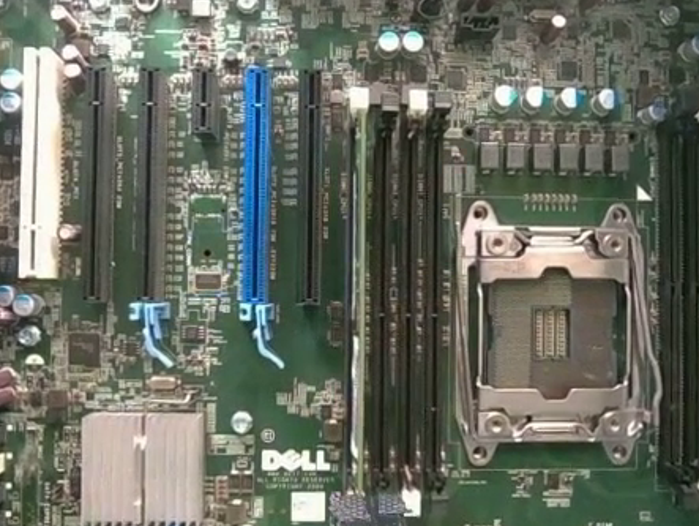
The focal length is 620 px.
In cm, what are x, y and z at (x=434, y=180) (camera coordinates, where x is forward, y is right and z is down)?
(25.1, 3.4, -3.3)

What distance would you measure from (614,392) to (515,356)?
0.04m

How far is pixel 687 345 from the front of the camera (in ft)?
0.82

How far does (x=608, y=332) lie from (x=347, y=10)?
16.7cm

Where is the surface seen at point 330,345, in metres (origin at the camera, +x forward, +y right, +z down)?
(0.247, -0.008, 0.033)

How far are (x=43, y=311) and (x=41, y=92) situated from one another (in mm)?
85

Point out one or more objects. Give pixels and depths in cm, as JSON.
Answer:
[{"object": "motherboard", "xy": [310, 417], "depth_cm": 24.5}]

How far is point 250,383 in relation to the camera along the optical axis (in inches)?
9.63

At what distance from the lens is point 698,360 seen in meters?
0.25

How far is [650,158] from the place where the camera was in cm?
25.7

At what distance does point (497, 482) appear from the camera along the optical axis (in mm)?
247

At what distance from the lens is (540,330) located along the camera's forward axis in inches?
9.77

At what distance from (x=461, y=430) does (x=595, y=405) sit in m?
0.05

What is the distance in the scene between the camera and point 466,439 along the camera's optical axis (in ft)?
0.80

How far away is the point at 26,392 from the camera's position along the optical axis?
240 millimetres
